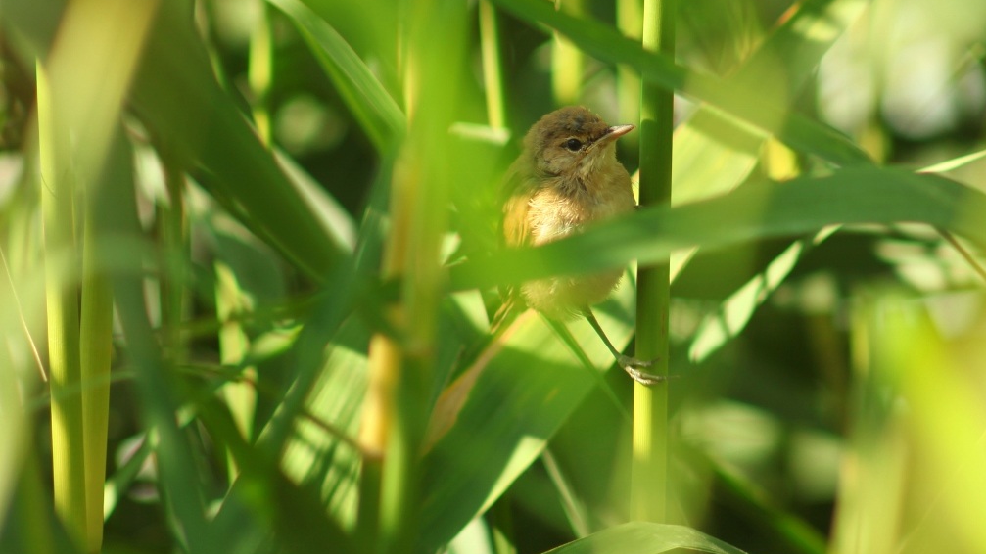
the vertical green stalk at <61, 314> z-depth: 31.1 cm
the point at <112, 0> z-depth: 24.9 cm
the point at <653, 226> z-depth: 24.9 cm
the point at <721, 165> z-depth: 39.1 cm
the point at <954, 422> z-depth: 23.4 cm
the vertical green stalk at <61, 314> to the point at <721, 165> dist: 18.4 cm
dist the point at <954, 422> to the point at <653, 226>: 6.4 cm
